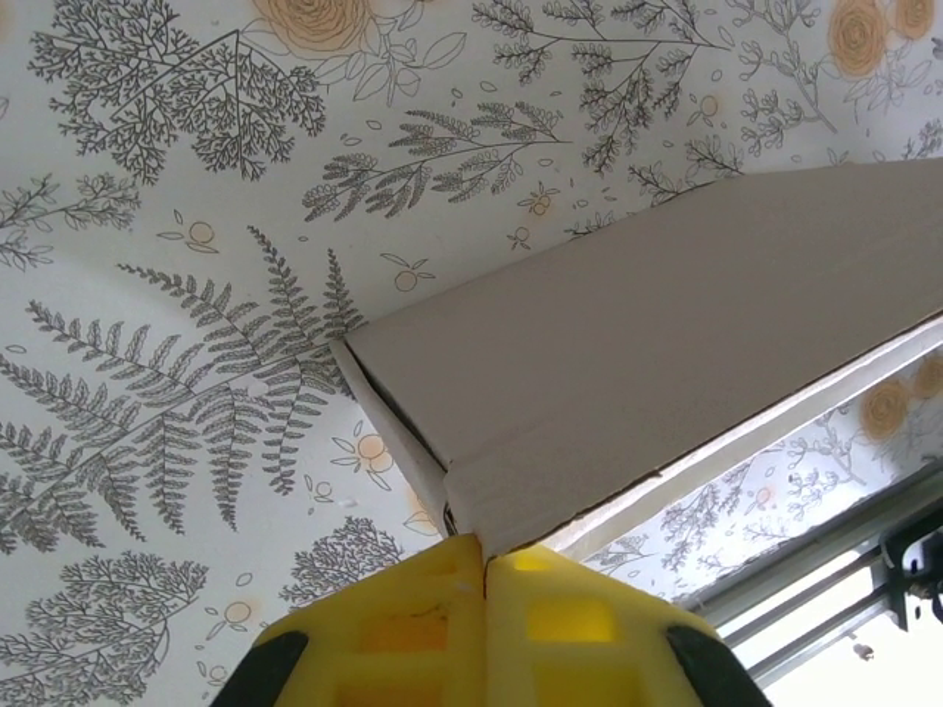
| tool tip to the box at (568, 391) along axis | 0.04 metres |
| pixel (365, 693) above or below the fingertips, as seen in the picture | below |
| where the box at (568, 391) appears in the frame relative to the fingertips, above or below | above |
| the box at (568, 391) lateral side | right |
